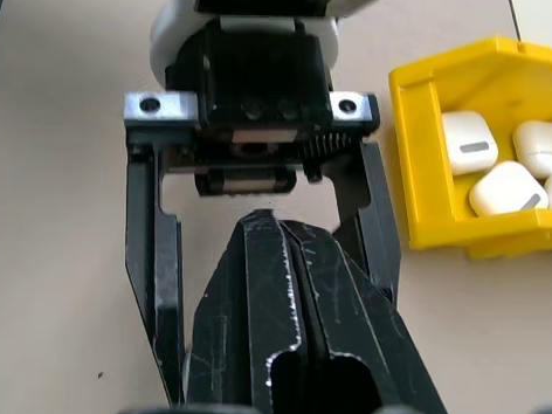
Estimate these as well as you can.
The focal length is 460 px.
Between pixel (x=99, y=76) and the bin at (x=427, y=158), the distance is 7.7 in.
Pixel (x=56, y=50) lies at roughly 10.1 in from the camera.
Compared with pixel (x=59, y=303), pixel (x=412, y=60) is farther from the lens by 4.9 in.
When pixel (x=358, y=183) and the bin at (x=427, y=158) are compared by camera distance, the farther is the bin at (x=427, y=158).
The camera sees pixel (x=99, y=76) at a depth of 10.2 in.
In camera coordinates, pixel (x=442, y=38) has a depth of 14.1 in.
